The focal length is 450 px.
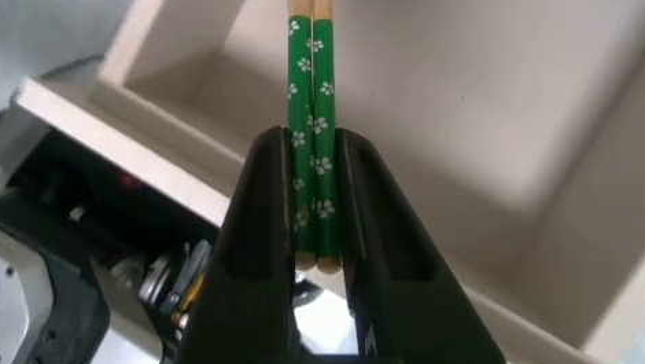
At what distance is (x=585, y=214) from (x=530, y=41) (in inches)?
6.17

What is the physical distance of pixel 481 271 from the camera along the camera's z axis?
17.45 inches

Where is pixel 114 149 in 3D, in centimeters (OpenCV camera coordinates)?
(-12.0, -1.9, 24.9)

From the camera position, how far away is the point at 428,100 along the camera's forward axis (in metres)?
0.42

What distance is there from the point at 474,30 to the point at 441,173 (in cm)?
13.2

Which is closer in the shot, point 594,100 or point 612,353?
point 612,353

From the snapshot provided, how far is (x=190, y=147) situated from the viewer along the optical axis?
0.912ft

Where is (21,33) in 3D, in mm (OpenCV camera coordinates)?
(-577, -283, 791)

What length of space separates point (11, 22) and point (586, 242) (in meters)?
0.97

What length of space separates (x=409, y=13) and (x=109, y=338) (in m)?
0.36

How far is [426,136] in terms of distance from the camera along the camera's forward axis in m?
0.43

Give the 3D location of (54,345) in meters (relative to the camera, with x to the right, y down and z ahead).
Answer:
(-0.192, 0.117, 0.311)

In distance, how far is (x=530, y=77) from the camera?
411mm

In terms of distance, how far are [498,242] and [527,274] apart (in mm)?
51

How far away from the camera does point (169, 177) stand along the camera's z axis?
0.25 metres

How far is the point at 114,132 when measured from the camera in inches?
9.78

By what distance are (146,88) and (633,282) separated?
326mm

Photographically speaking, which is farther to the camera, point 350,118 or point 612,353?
point 350,118

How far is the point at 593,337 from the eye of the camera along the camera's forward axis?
0.28 metres

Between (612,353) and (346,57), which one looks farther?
(346,57)

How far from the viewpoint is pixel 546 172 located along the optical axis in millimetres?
420
